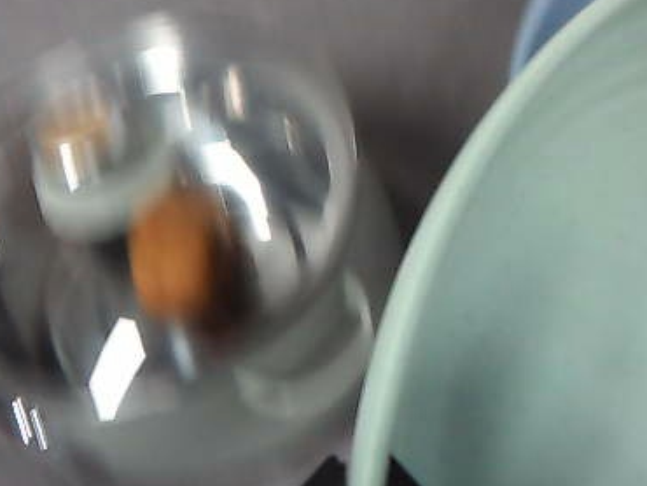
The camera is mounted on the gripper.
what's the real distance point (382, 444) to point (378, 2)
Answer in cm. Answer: Estimated: 60 cm.
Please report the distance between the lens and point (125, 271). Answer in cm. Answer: Roughly 49 cm.
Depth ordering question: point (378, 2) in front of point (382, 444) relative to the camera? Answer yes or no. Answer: No
